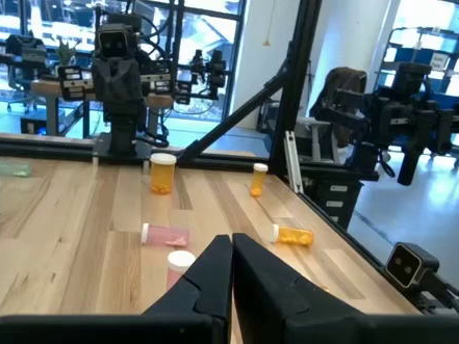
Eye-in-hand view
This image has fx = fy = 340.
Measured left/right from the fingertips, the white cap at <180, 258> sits 0.03 meters left.
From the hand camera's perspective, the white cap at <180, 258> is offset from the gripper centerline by 0.12 meters down.
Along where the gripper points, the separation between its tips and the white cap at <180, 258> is 0.18 meters.
